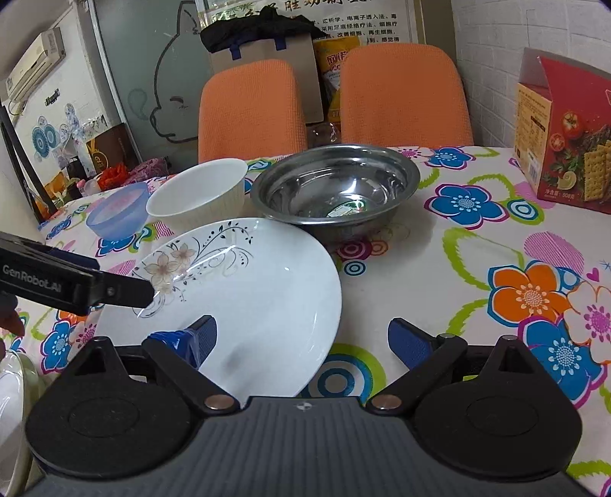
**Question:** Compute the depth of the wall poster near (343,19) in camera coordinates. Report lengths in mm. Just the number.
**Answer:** 906

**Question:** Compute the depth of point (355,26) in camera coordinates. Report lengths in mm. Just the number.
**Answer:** 921

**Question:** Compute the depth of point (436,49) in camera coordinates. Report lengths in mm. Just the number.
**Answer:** 611

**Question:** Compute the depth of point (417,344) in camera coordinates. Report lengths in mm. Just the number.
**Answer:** 102

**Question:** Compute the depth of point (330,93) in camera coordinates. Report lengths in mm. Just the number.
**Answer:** 1021

